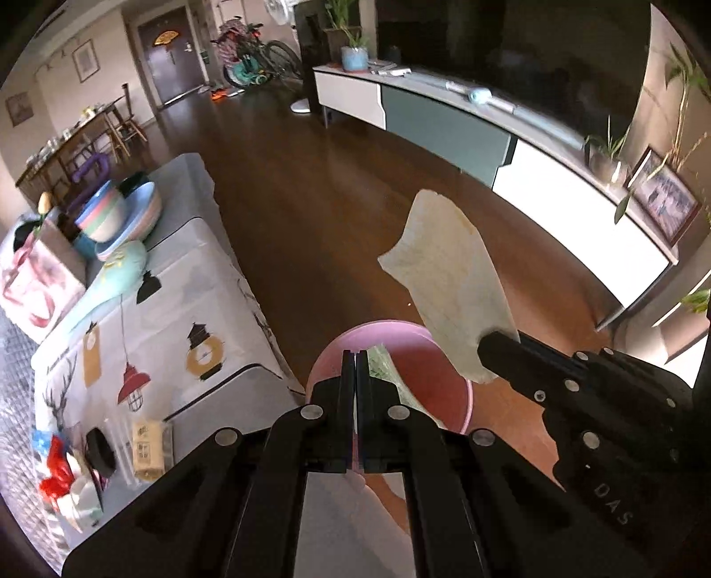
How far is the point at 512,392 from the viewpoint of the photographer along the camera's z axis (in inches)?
23.32

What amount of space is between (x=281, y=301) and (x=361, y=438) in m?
0.766

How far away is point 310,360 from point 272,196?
0.756m

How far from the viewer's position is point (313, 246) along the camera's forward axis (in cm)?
91.3

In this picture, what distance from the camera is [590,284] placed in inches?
29.02

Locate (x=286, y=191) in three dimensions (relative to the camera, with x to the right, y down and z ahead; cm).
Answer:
(-30.0, -42.7, 111.0)

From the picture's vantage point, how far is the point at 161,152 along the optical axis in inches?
70.43

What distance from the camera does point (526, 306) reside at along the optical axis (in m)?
0.720

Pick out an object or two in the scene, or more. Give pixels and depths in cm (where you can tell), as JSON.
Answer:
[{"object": "patterned cloth", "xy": [187, 285], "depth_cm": 33.4}, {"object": "pink box", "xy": [36, 285]}, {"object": "red wrapper", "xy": [53, 471]}, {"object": "pink bin", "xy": [445, 387], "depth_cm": 41.4}, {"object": "long TV cabinet", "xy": [445, 125], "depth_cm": 76.2}, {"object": "green printed wrapper", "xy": [385, 363]}]

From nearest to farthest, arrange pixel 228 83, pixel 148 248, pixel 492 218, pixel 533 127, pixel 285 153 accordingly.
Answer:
pixel 148 248, pixel 533 127, pixel 492 218, pixel 285 153, pixel 228 83

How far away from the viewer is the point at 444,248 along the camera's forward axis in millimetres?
115

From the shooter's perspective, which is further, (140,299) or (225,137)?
(225,137)

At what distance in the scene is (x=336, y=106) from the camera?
3.912 ft

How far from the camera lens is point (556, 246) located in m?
0.842

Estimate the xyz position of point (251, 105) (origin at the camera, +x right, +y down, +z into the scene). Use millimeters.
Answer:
(-991, -1748, 2022)

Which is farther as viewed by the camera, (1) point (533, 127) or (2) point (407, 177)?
(2) point (407, 177)

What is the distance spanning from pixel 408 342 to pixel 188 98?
5259 mm
